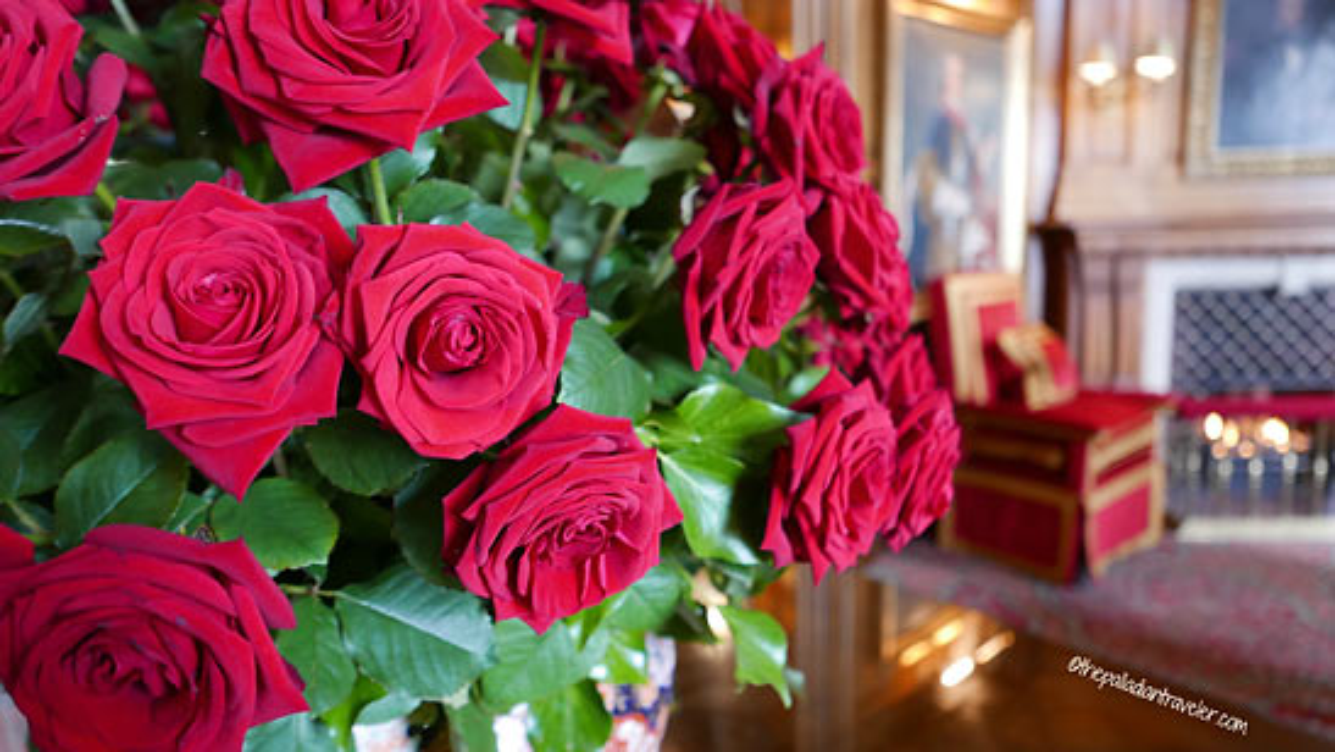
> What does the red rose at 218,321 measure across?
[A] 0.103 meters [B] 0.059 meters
A
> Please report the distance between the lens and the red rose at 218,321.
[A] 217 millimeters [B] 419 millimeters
B
